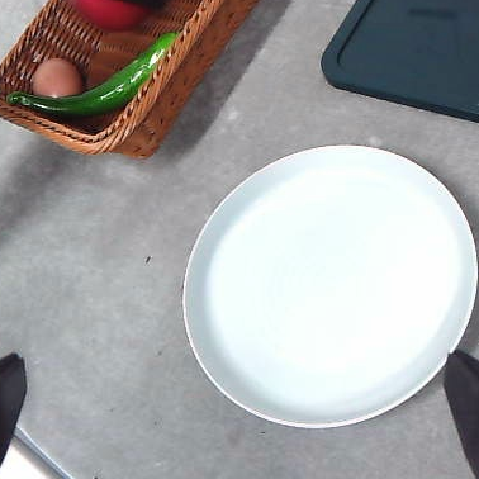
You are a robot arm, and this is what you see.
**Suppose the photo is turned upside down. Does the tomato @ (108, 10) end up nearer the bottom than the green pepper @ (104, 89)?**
Yes.

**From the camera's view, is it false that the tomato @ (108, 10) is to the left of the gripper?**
No.

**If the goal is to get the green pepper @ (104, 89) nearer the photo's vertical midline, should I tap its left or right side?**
Left.

